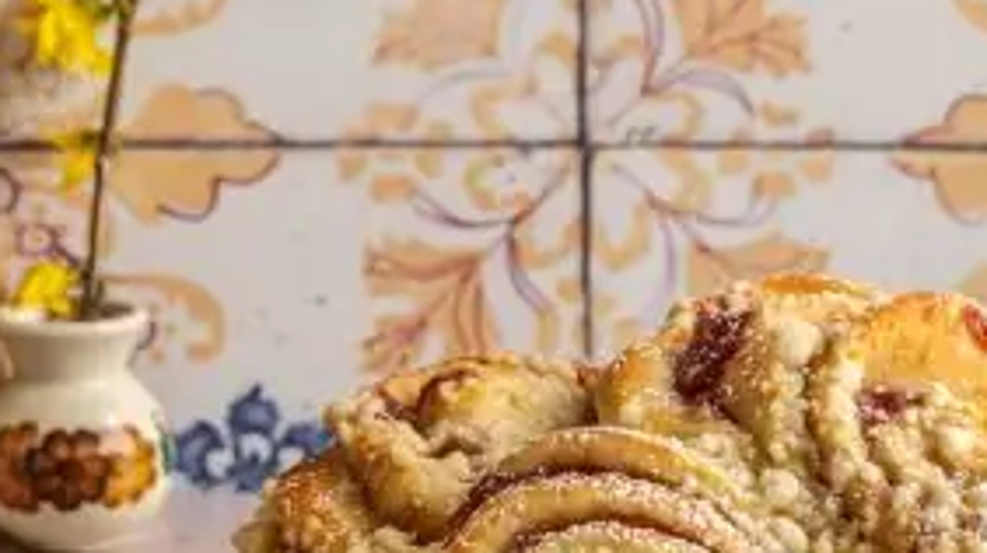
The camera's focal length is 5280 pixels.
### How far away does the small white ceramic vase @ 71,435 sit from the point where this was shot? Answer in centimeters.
128.9 cm

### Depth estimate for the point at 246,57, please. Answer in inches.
54.1 in

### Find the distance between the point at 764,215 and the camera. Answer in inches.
54.1 in

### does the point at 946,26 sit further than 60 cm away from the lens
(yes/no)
yes

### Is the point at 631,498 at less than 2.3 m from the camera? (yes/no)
yes

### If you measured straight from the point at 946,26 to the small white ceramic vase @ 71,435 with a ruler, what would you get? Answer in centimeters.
25.4 cm

